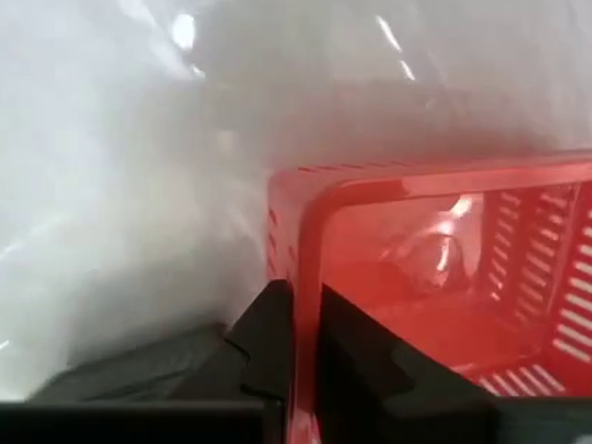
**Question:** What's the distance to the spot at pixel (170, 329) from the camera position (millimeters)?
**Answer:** 209 millimeters

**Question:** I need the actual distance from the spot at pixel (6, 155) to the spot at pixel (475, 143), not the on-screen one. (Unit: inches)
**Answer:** 7.2 inches

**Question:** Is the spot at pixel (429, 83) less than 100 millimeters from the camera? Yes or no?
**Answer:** no

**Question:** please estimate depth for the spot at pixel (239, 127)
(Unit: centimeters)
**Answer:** 17.9 centimeters

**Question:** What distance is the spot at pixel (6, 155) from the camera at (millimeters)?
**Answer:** 180 millimeters

